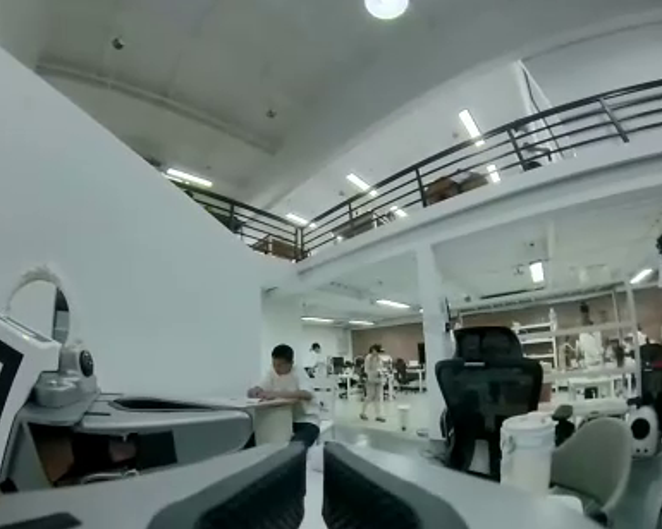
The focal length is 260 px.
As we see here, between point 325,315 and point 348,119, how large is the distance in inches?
173.80

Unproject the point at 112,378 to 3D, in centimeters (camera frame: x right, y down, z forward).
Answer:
(-132.7, 63.8, 116.4)

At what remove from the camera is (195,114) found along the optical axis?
15.855 feet

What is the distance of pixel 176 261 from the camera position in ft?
5.945

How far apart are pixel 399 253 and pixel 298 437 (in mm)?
2663

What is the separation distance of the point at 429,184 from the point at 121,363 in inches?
161.46

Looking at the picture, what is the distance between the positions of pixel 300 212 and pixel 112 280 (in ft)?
23.657

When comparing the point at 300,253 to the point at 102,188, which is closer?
the point at 102,188

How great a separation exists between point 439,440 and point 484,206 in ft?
8.995

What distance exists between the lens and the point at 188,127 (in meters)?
5.280

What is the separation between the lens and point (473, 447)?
951 mm

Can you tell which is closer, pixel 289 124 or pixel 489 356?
pixel 489 356

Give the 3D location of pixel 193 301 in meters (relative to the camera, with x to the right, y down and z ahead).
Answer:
(-1.058, 0.258, 1.831)

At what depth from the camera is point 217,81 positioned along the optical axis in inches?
170.60

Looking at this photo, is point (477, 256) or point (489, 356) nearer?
point (489, 356)

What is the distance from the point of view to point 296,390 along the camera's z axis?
1.766 m

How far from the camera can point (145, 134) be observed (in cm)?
510.9

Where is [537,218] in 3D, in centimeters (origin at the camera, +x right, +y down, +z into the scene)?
(234.8, -60.7, 262.0)

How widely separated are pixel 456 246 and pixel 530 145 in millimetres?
1659

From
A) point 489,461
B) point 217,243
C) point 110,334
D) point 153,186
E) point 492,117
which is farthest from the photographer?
point 492,117

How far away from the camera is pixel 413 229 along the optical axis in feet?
11.442

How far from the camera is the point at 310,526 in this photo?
315mm

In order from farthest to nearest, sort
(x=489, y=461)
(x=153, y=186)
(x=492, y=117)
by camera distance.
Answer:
(x=492, y=117) → (x=153, y=186) → (x=489, y=461)
